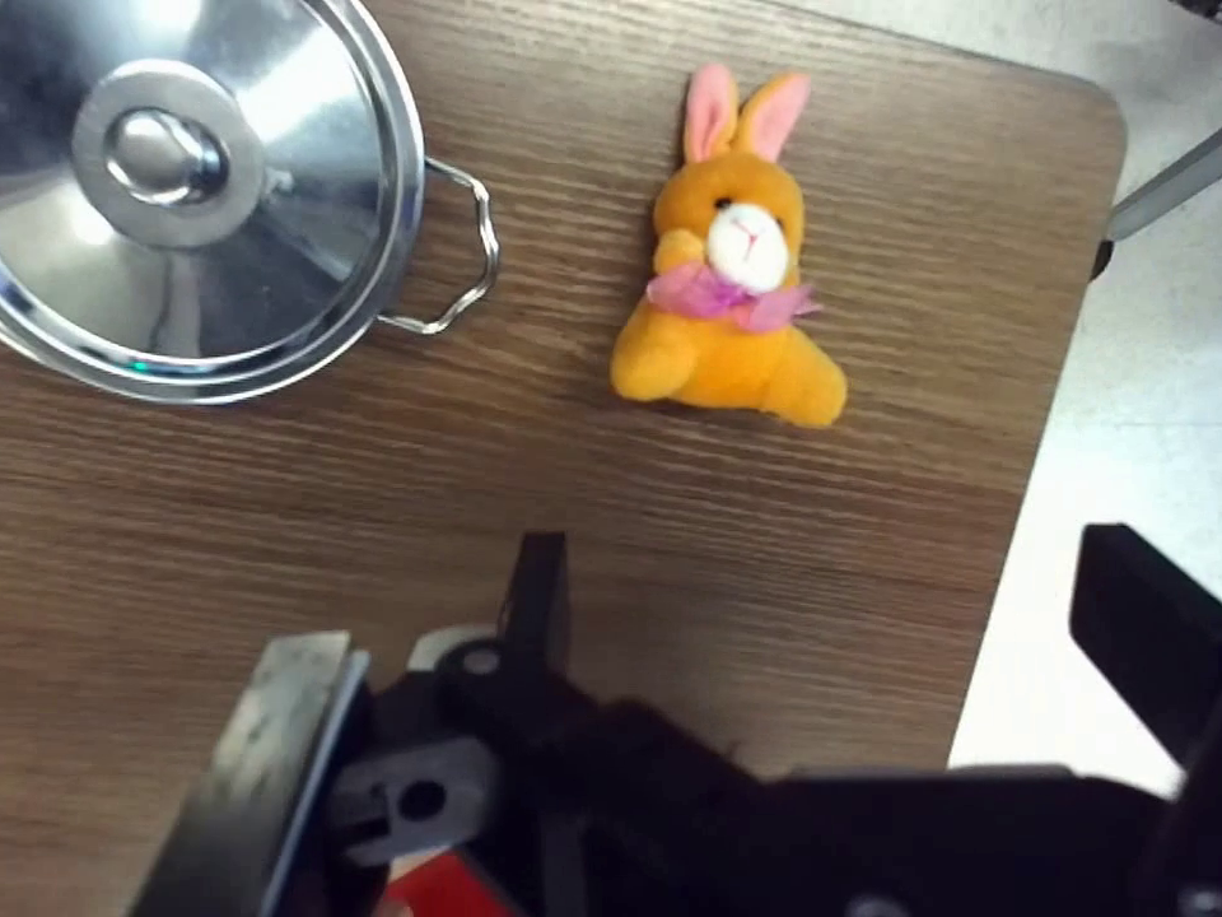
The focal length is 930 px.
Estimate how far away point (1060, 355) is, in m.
0.256
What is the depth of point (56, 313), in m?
0.194
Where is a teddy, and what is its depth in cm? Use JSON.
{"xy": [732, 336], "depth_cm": 22.2}
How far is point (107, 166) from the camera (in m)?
0.187
